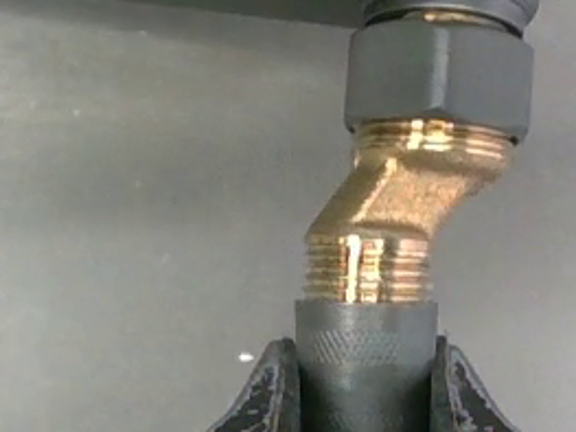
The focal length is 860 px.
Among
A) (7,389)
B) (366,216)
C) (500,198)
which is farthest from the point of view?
(500,198)

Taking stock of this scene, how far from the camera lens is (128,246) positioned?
0.572ft

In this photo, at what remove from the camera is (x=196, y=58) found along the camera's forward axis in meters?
0.176

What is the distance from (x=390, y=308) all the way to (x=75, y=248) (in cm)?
7.5

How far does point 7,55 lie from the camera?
16.8cm

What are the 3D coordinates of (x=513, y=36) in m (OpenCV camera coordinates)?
(0.033, -0.027, 0.125)

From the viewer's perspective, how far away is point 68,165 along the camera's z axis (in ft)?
0.562

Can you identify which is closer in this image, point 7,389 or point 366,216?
point 366,216

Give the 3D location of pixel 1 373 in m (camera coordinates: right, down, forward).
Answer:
(-0.054, 0.030, 0.169)

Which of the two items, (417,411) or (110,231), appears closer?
(417,411)

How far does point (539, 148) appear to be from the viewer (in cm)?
19.6

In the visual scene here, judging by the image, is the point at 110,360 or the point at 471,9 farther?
the point at 110,360

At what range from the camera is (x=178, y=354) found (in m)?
0.177

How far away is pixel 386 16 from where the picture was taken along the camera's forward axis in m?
0.126

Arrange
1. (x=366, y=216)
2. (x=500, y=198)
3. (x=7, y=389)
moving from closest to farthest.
(x=366, y=216)
(x=7, y=389)
(x=500, y=198)

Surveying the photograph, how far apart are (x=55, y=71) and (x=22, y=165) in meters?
0.019

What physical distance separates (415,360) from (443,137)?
0.033m

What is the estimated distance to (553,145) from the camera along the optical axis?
7.75 inches

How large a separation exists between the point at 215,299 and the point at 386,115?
70 millimetres

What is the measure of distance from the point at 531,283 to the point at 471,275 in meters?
0.016

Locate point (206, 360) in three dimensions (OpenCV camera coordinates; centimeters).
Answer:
(-1.6, 3.0, 17.8)

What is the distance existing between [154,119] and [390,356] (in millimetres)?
78

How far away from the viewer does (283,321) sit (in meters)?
0.182
